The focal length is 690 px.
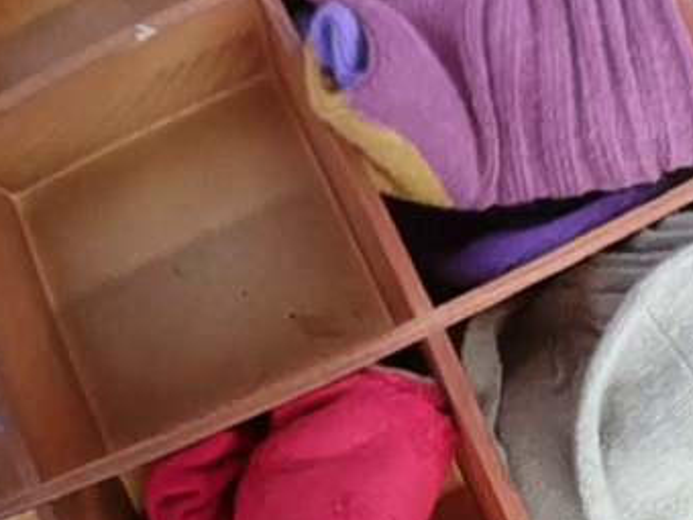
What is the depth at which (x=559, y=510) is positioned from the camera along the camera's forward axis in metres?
0.14

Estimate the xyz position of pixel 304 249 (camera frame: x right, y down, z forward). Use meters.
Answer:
(-0.011, -0.003, 0.176)

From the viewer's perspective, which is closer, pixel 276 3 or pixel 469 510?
pixel 276 3

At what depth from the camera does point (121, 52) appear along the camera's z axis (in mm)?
138

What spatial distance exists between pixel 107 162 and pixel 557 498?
5.64 inches

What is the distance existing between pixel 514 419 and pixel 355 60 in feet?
0.29

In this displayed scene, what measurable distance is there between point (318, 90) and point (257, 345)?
2.95 inches

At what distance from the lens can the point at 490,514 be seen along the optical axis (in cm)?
14.4

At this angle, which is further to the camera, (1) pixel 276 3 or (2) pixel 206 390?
(2) pixel 206 390

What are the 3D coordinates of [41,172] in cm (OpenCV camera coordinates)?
(-8.2, -2.4, 17.2)

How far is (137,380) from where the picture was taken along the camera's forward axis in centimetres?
17.0

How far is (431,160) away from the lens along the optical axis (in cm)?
12.9

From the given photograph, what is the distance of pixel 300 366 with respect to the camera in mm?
171

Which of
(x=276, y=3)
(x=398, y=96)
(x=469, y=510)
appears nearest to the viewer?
(x=398, y=96)

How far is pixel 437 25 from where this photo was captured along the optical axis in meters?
0.13

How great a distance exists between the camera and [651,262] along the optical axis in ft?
0.43

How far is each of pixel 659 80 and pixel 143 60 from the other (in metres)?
0.11

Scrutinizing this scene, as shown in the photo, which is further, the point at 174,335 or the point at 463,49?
the point at 174,335

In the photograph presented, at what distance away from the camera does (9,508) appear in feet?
0.40

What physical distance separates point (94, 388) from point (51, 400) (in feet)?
0.07

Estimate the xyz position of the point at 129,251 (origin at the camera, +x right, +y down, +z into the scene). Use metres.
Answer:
(-0.057, -0.002, 0.175)

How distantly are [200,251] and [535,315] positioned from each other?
8.6cm

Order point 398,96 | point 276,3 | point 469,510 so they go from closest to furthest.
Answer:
point 398,96 < point 276,3 < point 469,510
